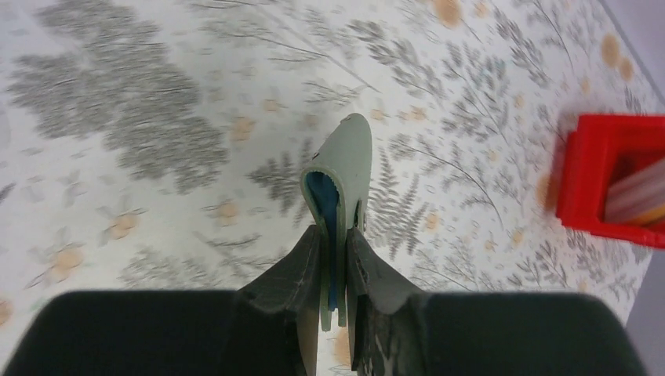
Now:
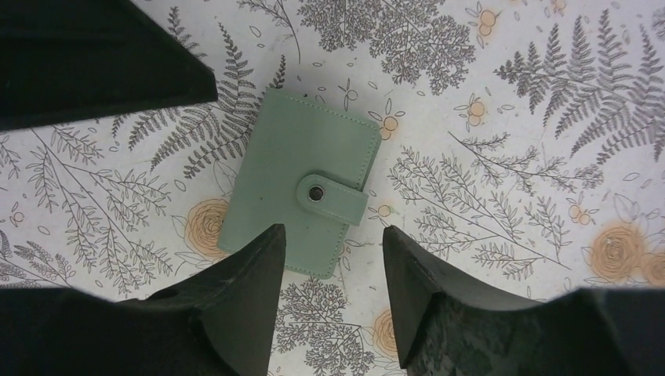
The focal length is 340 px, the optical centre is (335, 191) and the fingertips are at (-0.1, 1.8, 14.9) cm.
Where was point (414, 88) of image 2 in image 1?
[156, 186]
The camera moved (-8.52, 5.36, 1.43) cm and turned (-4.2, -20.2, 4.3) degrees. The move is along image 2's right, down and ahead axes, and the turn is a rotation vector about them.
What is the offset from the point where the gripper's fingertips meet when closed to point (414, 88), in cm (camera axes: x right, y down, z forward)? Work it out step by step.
Match in image 1: (156, 186)
Lens distortion: small
Without the rotation = (156, 186) rotated by (4.2, 20.2, -4.3) degrees = (289, 170)
Shift in x = 289 − 414 = -125 px
Pixels from centre = 289 − 335 = -46 px
Depth = (focal length × move right − pixels from centre × move ahead) ÷ shift = (340 × (-8.52) − (-46) × 1.43) ÷ (-125) = (-2896.8 − (-65.78)) ÷ (-125) = -2831.02 ÷ (-125) = 22.6 cm
Right of the camera = (x − centre x) × depth ÷ focal length = (414 − 335) × 22.6 ÷ 340 = 5.3 cm
Down from the camera = (y − centre y) × depth ÷ focal length = (88 − 191) × 22.6 ÷ 340 = -6.8 cm
Offset = (right, down, depth) − fingertips = (5.3, -6.8, 22.6) − (-0.1, 1.8, 14.9) = (5.4, -8.6, 7.7) cm
Would the fingertips close on that exact spot? no
